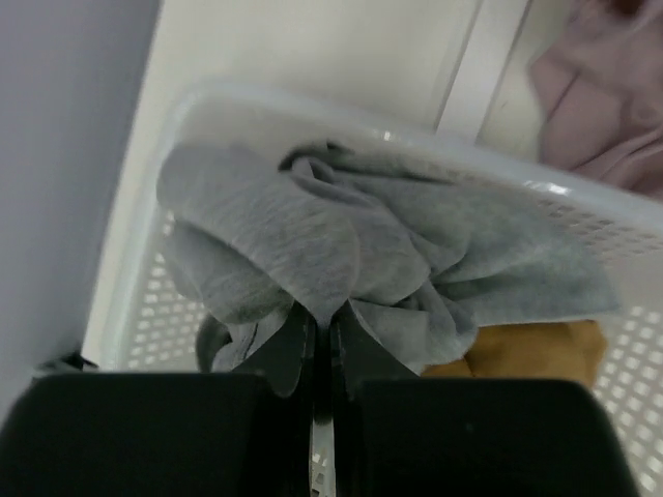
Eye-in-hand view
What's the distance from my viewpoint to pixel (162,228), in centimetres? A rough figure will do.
27 cm
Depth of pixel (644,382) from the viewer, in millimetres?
236 mm
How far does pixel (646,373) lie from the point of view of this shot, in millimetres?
236 mm
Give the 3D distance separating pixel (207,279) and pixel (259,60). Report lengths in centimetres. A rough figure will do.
27 cm
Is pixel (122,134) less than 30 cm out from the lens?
No
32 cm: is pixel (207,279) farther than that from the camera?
No
